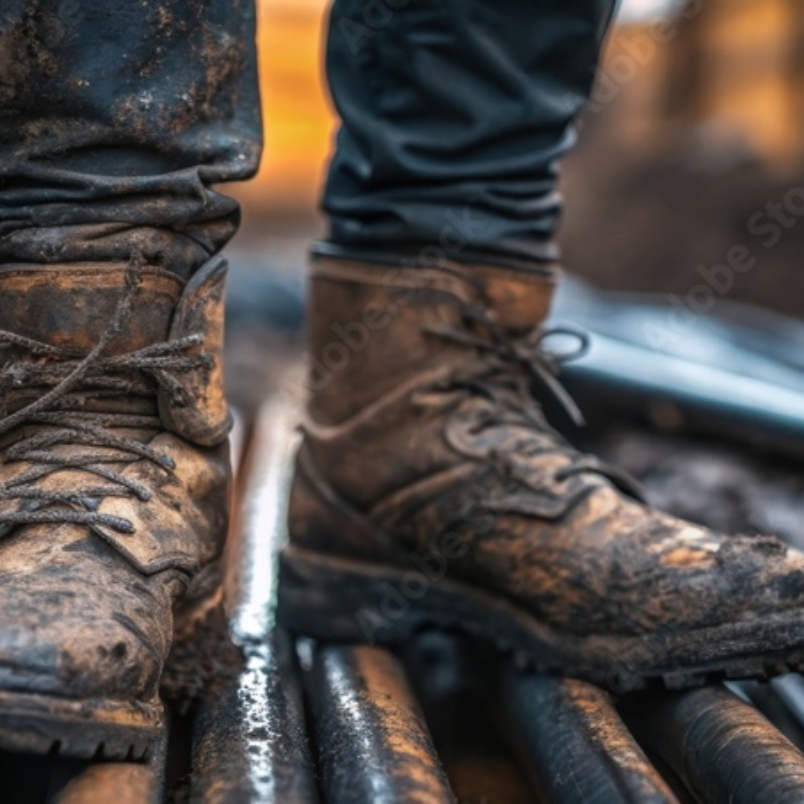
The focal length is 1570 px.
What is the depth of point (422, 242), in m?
0.83
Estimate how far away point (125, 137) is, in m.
0.71
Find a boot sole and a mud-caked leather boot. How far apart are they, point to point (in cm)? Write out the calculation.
Boot sole: pixel (534, 643), depth ≈ 78.3 cm
Mud-caked leather boot: pixel (506, 498), depth ≈ 79.6 cm
Gap in the image plane ≈ 7.3 cm
Depth gap = 79.6 − 78.3 = 1.3 cm
Distance = √(gap in the image plane² + depth gap²) = √(7.3² + 1.3²) = 7.4 cm
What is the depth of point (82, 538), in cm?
68.1
